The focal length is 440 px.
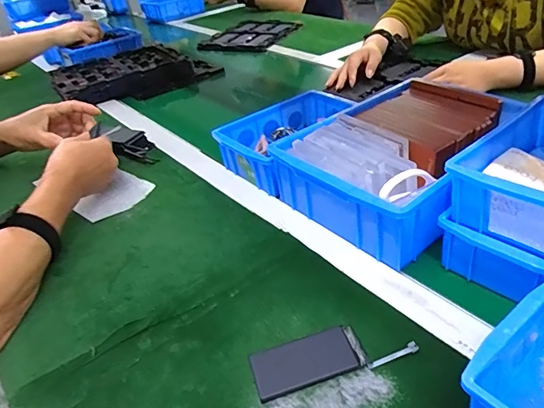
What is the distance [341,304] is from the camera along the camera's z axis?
41.3 cm

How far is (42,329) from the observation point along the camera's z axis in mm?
443

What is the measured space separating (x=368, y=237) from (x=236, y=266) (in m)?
0.145

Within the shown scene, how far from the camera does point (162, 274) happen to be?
484 mm

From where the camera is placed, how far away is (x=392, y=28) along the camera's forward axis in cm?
102.3

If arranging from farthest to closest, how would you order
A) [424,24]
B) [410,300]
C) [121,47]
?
[121,47], [424,24], [410,300]

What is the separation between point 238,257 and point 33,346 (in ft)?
0.675

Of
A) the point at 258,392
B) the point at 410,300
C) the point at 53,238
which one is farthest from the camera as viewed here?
the point at 53,238

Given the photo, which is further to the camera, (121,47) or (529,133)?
(121,47)

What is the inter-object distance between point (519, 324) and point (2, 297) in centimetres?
44.1

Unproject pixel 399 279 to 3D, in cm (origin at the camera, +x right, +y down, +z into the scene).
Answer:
(12.7, 7.5, 42.4)

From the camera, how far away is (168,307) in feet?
1.436

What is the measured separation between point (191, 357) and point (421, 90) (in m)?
0.469

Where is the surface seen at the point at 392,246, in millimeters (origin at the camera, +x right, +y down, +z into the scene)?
(122, 43, 431)

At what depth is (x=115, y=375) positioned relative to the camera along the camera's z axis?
0.384m

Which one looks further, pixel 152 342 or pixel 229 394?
pixel 152 342

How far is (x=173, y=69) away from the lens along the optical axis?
1031 mm

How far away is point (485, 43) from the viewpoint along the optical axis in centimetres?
90.6

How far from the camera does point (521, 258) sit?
1.133 ft

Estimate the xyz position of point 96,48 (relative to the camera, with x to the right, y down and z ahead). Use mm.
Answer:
(-464, -415, 1198)

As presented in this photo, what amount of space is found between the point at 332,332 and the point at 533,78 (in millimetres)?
629

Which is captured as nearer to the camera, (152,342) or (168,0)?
(152,342)

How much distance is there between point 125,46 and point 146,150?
24.45 inches
